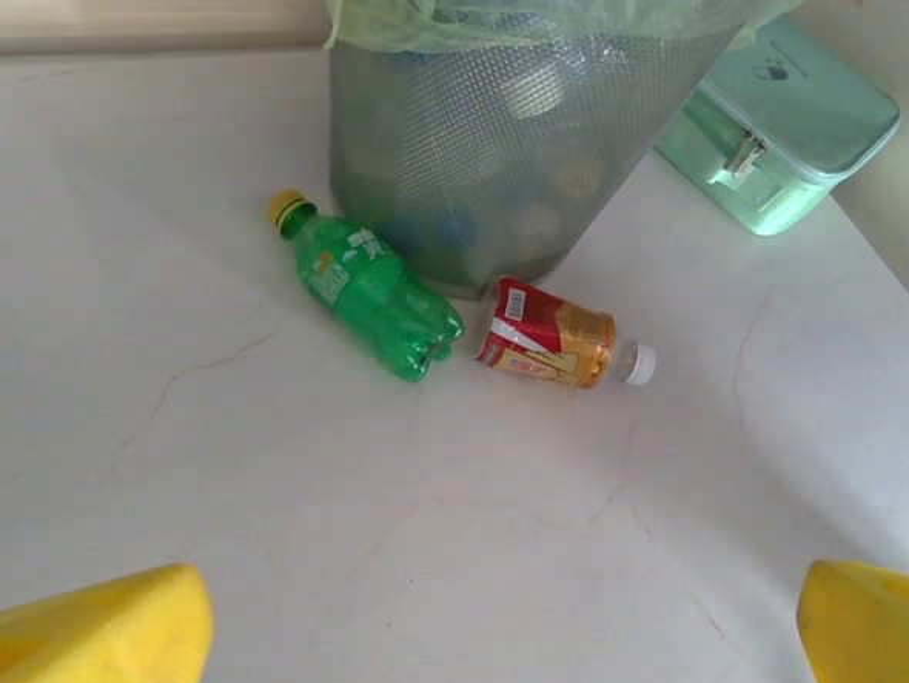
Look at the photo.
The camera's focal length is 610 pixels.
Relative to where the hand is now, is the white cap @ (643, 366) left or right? right
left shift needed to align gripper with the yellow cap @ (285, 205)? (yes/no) yes
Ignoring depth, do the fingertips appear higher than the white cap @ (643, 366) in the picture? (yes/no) no
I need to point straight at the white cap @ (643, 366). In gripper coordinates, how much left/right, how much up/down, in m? 0.11 meters right, 0.12 meters down
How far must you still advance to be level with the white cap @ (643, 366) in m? approximately 0.33 meters
